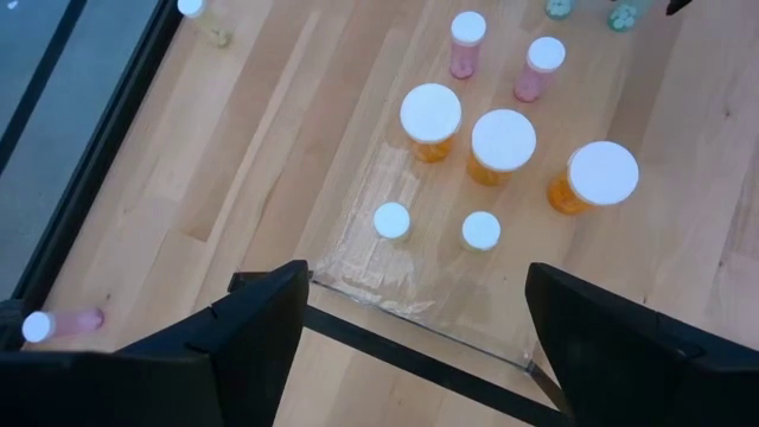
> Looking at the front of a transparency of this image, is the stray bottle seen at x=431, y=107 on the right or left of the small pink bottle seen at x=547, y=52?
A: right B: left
B
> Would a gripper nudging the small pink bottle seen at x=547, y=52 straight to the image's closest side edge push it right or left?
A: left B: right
B
